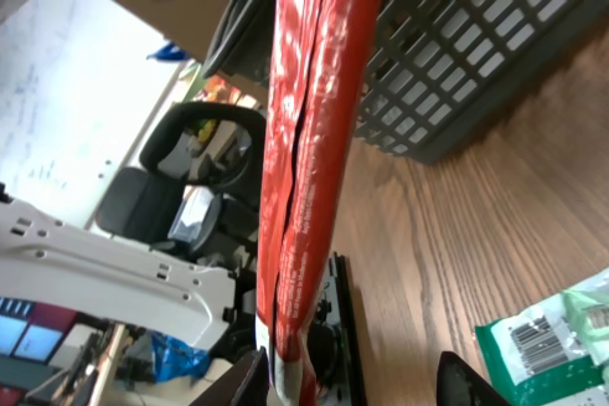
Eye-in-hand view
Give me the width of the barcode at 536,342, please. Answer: approximately 2.8 cm
